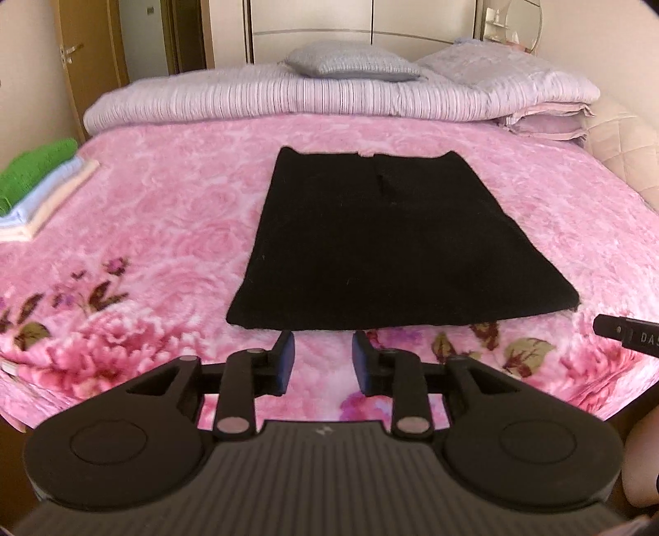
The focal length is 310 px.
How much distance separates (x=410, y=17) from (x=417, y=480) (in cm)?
261.5

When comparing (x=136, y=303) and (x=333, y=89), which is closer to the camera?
(x=136, y=303)

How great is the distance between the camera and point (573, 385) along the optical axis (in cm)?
25.3

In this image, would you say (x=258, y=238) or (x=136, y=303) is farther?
(x=258, y=238)

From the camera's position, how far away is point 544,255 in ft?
1.336

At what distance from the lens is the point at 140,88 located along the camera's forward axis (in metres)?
0.849

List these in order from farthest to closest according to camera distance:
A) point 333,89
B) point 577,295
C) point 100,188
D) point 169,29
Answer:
point 169,29 → point 333,89 → point 100,188 → point 577,295

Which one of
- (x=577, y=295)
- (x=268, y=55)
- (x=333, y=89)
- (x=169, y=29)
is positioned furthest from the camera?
(x=169, y=29)

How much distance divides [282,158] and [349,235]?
0.292m

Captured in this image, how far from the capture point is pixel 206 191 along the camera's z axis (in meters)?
0.549

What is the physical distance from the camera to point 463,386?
0.073 metres

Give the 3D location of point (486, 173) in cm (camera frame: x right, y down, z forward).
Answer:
(38.2, -21.0, 62.7)

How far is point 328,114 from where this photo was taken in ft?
2.831

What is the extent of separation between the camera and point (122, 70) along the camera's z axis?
1.721 m

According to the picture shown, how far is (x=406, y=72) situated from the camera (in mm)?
894

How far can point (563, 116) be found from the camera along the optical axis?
832mm

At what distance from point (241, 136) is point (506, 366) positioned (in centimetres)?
77.8

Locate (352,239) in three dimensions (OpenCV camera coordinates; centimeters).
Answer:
(3.8, -3.1, 40.3)

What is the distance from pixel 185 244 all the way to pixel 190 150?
0.418 m

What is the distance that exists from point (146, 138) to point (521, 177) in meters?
1.089

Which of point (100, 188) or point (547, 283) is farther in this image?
point (100, 188)

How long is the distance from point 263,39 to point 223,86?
147.8 centimetres

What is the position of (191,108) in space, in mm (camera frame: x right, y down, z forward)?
(-424, -496, 826)
